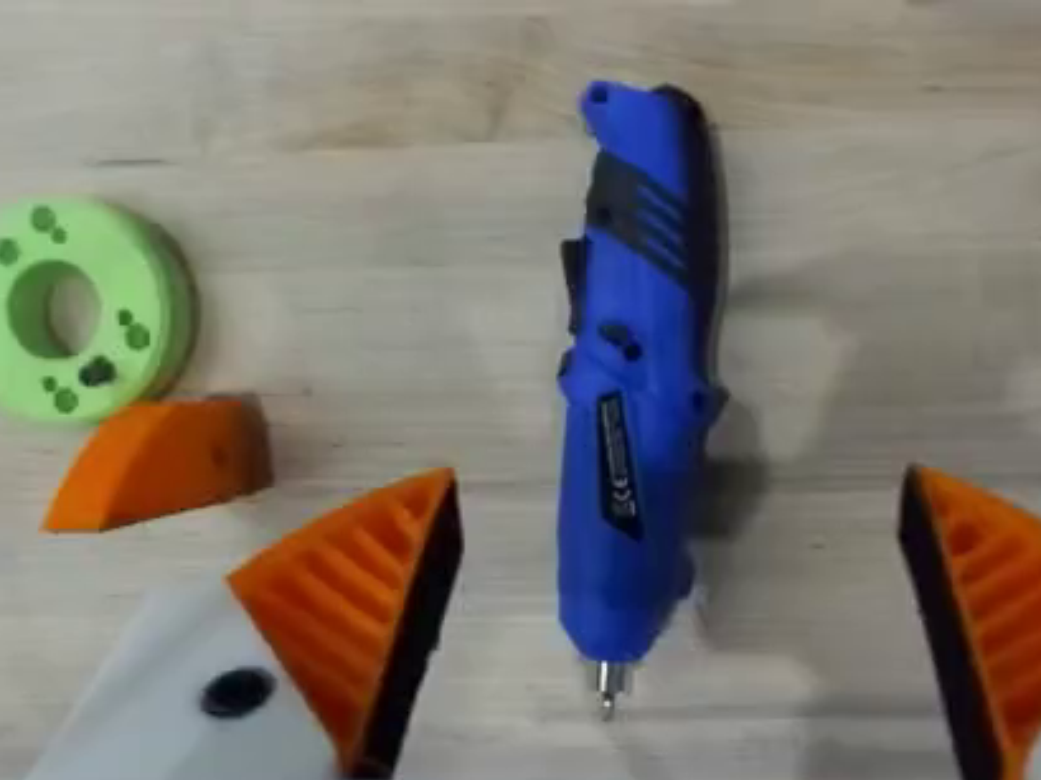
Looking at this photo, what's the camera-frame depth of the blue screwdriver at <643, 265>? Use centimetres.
It's 31.7 centimetres away.
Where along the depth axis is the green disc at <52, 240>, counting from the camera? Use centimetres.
The camera is 35.2 centimetres from the green disc at <52, 240>.
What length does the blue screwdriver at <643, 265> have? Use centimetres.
About 19.6 centimetres, I think.
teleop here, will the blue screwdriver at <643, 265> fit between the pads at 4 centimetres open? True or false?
False
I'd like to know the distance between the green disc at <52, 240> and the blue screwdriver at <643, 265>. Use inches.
I get 9.0 inches.
